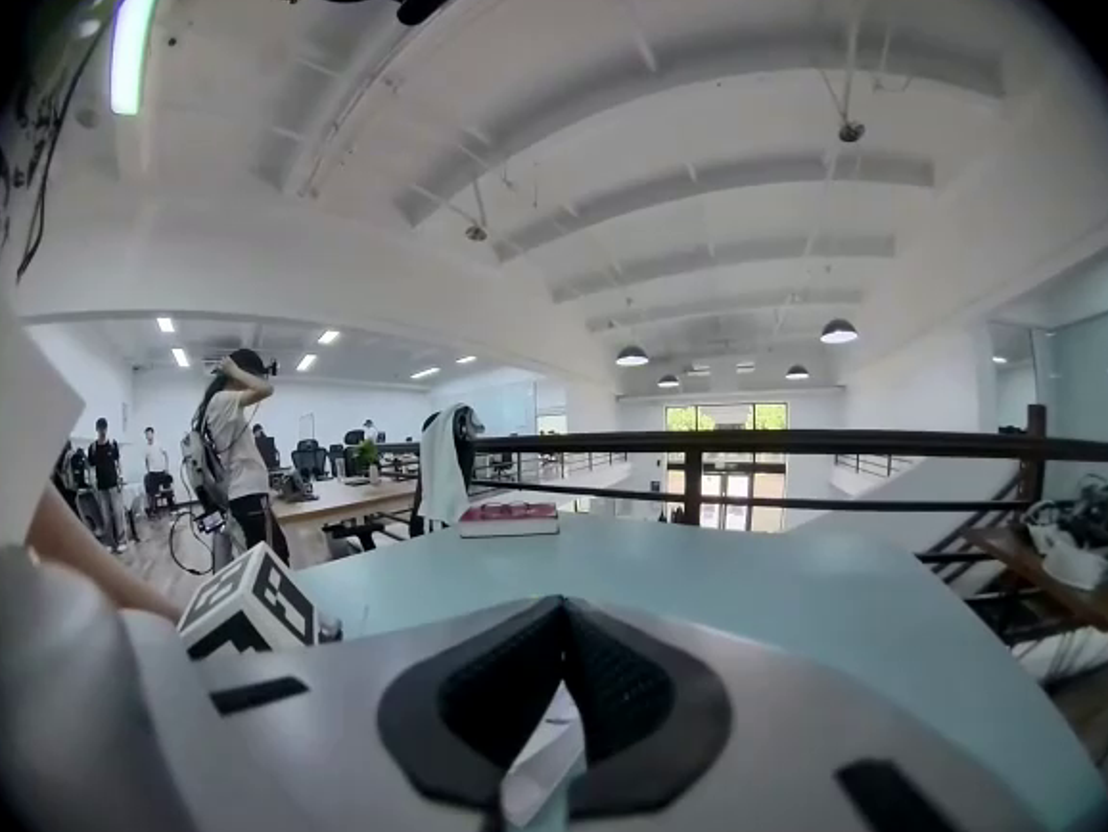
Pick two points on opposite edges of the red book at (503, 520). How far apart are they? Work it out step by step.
Real size ≈ 28.0 cm
Edge pixels: (461, 520), (556, 520)
Size in pixels = 556 − 461 = 95 px
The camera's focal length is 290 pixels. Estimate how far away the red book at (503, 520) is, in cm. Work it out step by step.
Distance = focal length × real size ÷ size in pixels = 290 × 28.0 ÷ 95 = 85.5 cm
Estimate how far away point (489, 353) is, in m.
4.221
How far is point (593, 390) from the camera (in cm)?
673.2
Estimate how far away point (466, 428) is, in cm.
123.3
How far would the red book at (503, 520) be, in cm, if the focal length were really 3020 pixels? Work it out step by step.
Distance = focal length × real size ÷ size in pixels = 3020 × 28.0 ÷ 95 = 890.1 cm
